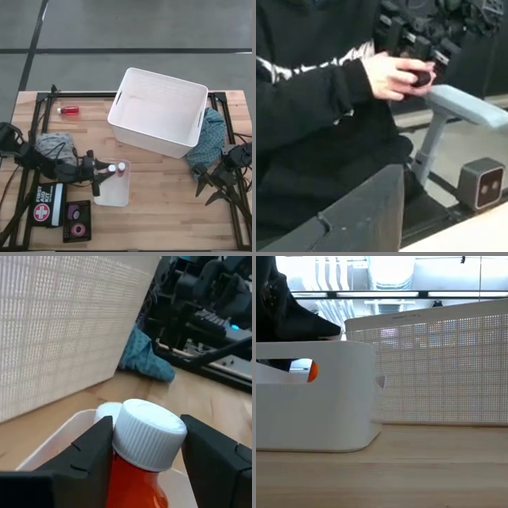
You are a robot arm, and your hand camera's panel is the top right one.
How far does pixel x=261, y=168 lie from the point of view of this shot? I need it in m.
0.630 meters

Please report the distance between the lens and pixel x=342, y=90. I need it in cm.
59.5 centimeters

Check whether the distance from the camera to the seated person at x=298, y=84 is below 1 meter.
yes

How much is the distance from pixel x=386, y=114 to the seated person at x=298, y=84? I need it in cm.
18.1 centimeters

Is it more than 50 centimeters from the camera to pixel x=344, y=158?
yes

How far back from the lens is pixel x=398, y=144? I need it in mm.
729 millimeters

